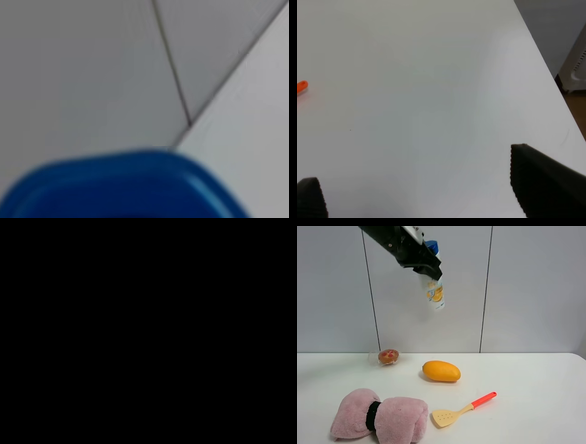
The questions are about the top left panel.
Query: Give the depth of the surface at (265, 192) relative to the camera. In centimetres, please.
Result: 45.3 centimetres.
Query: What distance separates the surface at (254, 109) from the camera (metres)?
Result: 0.504 metres.
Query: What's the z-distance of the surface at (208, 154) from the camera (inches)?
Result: 19.2 inches.
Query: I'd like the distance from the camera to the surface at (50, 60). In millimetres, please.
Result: 444 millimetres.
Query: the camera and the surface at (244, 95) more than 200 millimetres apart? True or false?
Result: True.
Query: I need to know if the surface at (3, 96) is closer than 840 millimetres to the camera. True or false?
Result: True.
